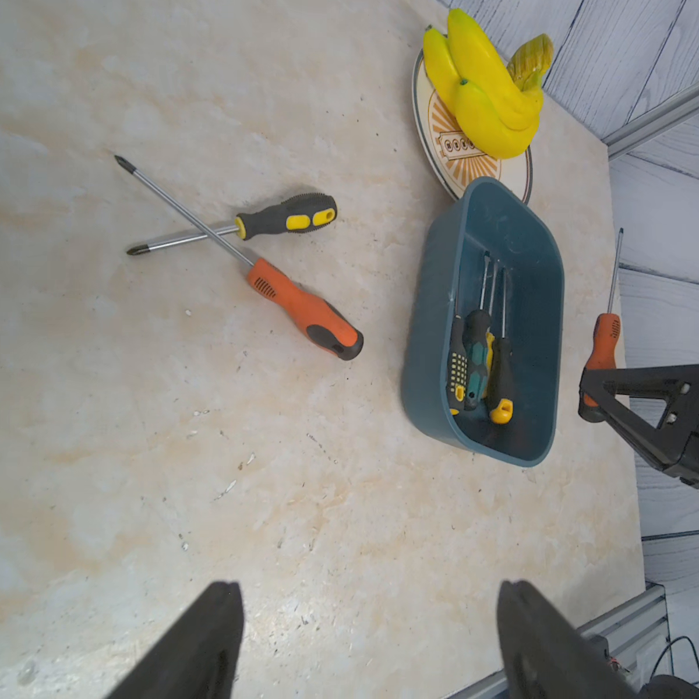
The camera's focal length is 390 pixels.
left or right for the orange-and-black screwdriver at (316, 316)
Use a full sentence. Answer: Relative to the gripper, the orange-and-black screwdriver at (316, 316) is on the left.
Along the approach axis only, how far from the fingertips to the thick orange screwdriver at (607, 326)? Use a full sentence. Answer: The fingertips would draw level with the thick orange screwdriver at (607, 326) after a forward move of 22.6cm.
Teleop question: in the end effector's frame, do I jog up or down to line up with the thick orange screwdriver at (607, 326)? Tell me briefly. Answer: The gripper should go down.
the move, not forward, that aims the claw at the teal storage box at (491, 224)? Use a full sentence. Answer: For the TCP to aim directly at the teal storage box at (491, 224), the required in-plane correction is 14.5cm right and 2.6cm up.
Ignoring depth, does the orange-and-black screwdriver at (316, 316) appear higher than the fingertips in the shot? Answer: Yes.
